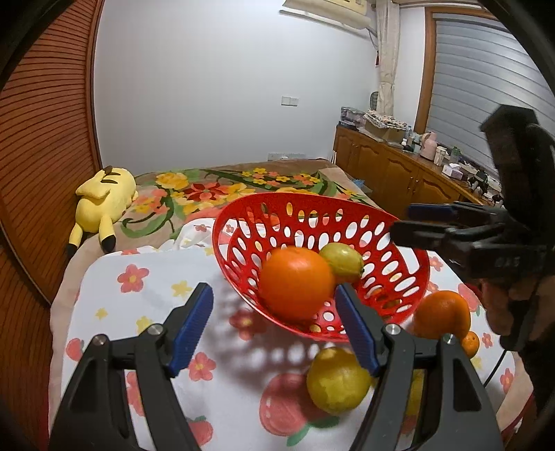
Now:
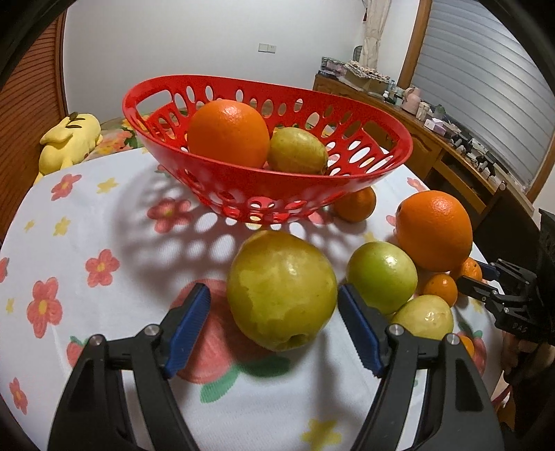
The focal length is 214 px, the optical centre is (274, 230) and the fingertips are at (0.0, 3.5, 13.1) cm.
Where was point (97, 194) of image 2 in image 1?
[174, 297]
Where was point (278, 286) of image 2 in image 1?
[341, 386]
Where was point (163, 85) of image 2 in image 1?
[232, 214]
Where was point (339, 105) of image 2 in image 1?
[373, 216]
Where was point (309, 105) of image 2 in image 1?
[348, 215]
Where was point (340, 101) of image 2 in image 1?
[373, 212]
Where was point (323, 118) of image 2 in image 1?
[360, 227]
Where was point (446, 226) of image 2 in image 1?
[449, 320]
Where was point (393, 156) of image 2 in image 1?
[416, 278]
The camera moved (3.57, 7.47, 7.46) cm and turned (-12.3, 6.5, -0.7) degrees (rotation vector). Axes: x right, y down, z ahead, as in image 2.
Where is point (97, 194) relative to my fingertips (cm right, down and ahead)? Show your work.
Match in image 1: (174, 297)
Lens distortion: too large to triangulate
Depth by eye: about 17.6 cm
Right of the camera: about -19.9 cm
Down from the camera: about -4.0 cm
From the fingertips = (right, down, depth) - fingertips = (-19.9, -4.0, 17.6) - (0.0, 3.5, 13.1) = (-19.9, -7.5, 4.5) cm
If I closed now, would that point be between the fingertips? no
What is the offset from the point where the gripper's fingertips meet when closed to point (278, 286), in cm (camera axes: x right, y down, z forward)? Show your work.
Match in image 1: (341, 386)
Lens distortion: too large to triangulate
Depth by eye: about 9.3 cm
Right of the camera = (x - centre x) * depth / focal length = (278 - 274) * 9.3 / 214 = 0.2 cm
Down from the camera = (y - centre y) * depth / focal length = (286 - 230) * 9.3 / 214 = 2.4 cm
From the fingertips = (right, down, depth) - fingertips = (0.2, 2.4, 9.3) - (0.0, 3.5, 13.1) = (0.2, -1.1, -3.8) cm
If I closed now, would that point be between the fingertips? no
